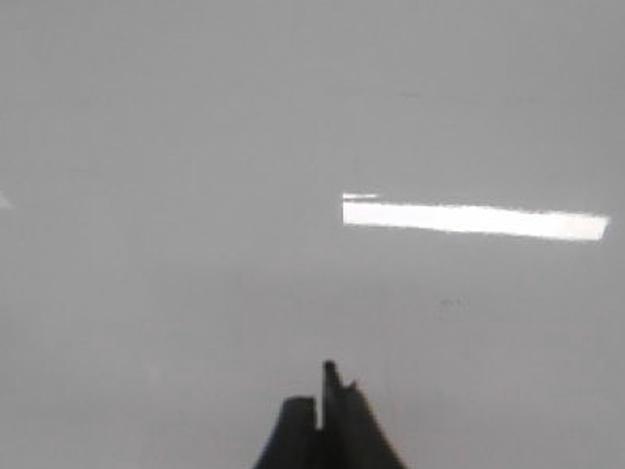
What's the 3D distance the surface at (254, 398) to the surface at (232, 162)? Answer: 11.6 cm
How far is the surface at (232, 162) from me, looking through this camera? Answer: 38.0 cm
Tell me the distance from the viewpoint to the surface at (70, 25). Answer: 39.1 cm
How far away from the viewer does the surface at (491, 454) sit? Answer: 36.4 cm
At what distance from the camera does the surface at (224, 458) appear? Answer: 37.8 cm
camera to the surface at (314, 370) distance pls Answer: 37.3 cm
